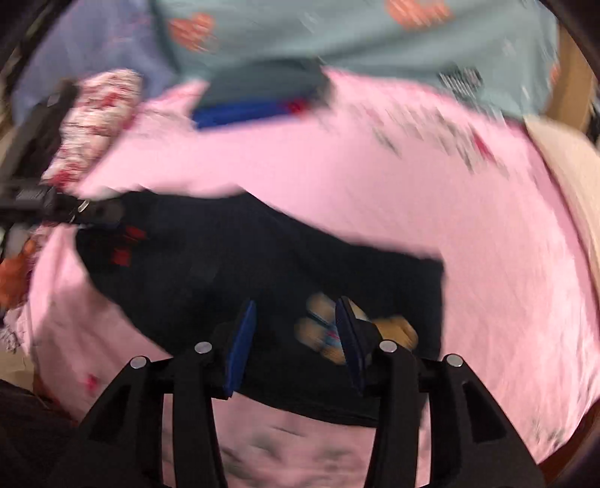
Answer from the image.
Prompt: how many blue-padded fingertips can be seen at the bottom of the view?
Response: two

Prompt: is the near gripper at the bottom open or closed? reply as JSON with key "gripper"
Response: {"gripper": "open"}

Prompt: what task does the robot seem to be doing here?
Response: folding or spreading out clothes

Prompt: Does the camera see point column 362, row 254 from a shorter distance than point column 385, row 381? (Y/N)
Response: N

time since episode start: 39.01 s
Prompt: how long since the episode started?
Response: 39.01 s

Prompt: How far away does point column 312, row 98 sit from the point where this was shot, in millimetres?
Response: 337 millimetres

Prompt: How far from the camera would you say the spot near column 262, row 270 is, in millimetres?
Response: 177 millimetres

Prompt: Find the distance between point column 161, row 319 and the camera. Report lengths in millimetres.
Response: 161 millimetres

